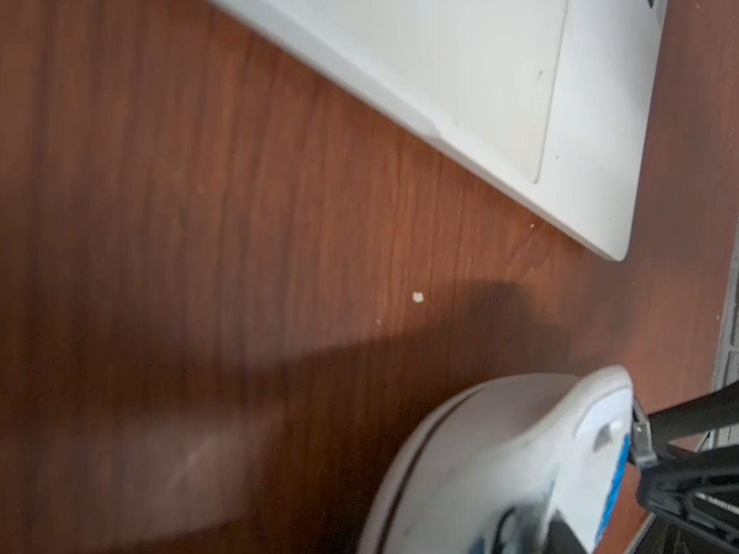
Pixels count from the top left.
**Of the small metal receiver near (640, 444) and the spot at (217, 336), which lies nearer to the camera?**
spot at (217, 336)

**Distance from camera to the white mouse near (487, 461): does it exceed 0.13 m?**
no

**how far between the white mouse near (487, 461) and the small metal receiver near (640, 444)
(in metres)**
0.081

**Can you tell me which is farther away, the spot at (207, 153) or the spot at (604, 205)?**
spot at (604, 205)

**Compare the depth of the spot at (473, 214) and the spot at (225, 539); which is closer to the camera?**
spot at (225, 539)

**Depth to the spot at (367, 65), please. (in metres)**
0.076

